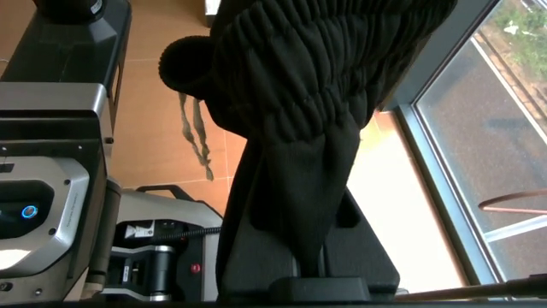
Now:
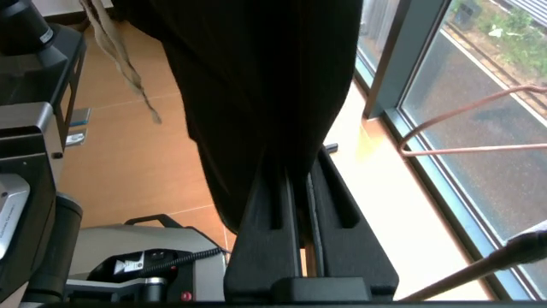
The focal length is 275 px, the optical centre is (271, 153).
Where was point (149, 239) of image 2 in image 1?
[160, 209]
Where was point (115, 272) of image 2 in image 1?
[126, 236]
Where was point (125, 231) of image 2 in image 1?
[136, 198]
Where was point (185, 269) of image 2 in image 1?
[195, 241]
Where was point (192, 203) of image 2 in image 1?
[200, 174]
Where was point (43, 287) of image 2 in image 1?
[96, 268]
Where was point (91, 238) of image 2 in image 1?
hidden
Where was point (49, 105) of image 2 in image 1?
[103, 87]
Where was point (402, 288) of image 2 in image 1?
hidden
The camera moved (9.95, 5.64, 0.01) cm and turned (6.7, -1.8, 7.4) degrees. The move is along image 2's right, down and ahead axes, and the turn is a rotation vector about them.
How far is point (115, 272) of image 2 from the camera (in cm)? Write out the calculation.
In image 1: (126, 236)
Lens distortion: small
With the camera's turn undone = (126, 236) rotated by (-6.7, 1.8, -7.4) degrees = (145, 289)
Disparity in x = 145 - 115 = 30 px
Pixels from centre = 145 - 271 = -126 px
Depth = (focal length * move right - pixels from centre * move ahead) / disparity = (275 * 9.95 - (-126) * 0.01) / 30 = (2736.25 - (-1.26)) / 30 = 2737.51 / 30 = 91.3 cm
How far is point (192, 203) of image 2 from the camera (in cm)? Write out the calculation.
In image 1: (200, 174)
Lens distortion: small
With the camera's turn undone = (200, 174) rotated by (-6.7, 1.8, -7.4) degrees = (213, 215)
Disparity in x = 213 - 192 = 21 px
Pixels from centre = 213 - 271 = -58 px
Depth = (focal length * move right - pixels from centre * move ahead) / disparity = (275 * 9.95 - (-58) * 0.01) / 21 = (2736.25 - (-0.58)) / 21 = 2736.83 / 21 = 130.3 cm
